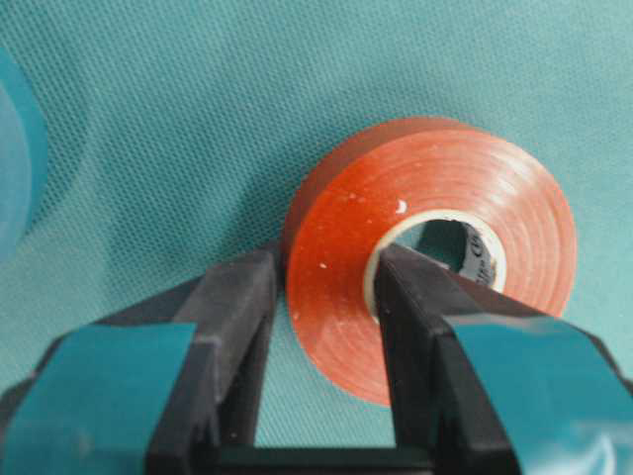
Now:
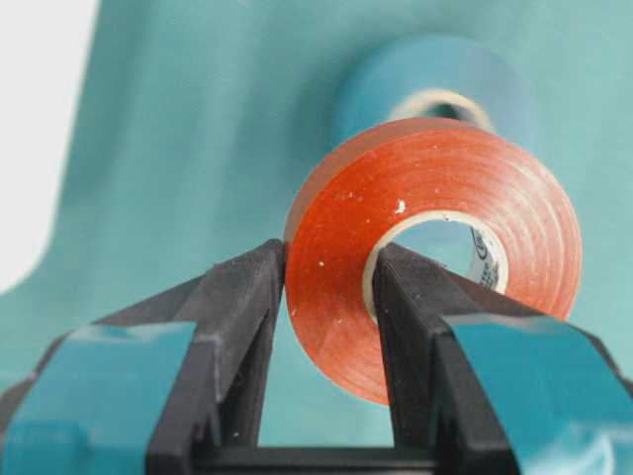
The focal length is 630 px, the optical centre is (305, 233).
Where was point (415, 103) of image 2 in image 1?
out of view
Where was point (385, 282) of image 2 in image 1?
on the gripper
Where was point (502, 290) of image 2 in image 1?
moved
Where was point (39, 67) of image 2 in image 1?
out of view
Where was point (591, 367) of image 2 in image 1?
on the gripper
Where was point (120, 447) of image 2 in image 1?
on the gripper
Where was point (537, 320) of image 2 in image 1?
on the gripper
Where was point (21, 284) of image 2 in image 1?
out of view
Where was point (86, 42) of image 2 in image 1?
out of view
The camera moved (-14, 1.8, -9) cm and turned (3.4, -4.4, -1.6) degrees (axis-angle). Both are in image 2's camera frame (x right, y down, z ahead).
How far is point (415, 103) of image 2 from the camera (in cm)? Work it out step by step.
Match in image 1: out of view, so can't triangulate
Estimated depth ~ 22.8 cm
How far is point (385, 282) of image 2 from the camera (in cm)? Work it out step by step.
Match in image 1: it moves with the camera, so can't triangulate
Estimated depth ~ 12.8 cm
